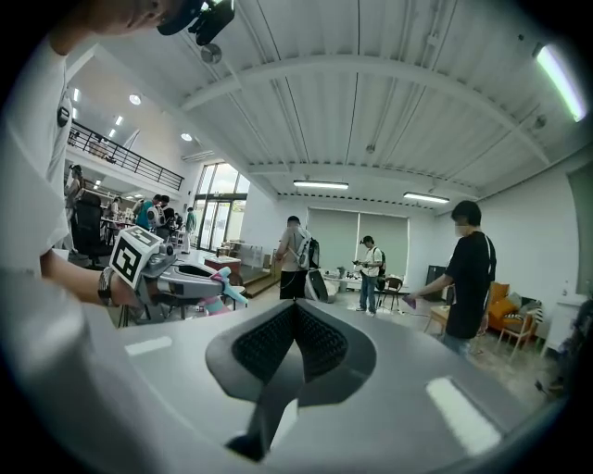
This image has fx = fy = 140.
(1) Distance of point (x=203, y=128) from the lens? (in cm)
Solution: Approx. 163cm.
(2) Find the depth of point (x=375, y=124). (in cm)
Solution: Approx. 149cm.
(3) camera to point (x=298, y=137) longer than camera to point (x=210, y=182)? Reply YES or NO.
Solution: NO.
